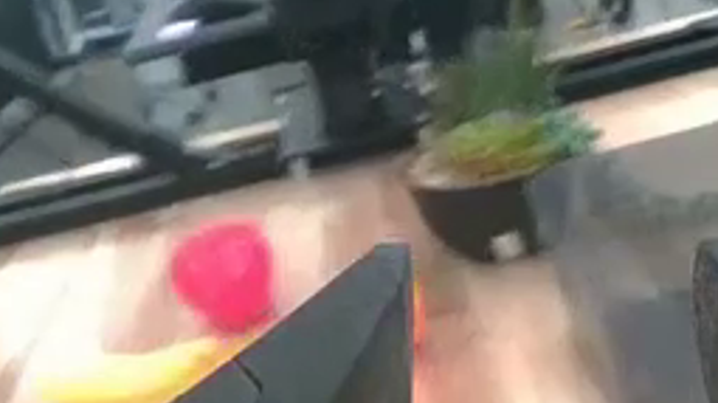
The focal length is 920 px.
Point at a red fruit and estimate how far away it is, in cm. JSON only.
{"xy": [223, 269], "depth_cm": 50.0}
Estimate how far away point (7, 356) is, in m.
0.56
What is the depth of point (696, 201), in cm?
45.8
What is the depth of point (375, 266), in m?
0.10
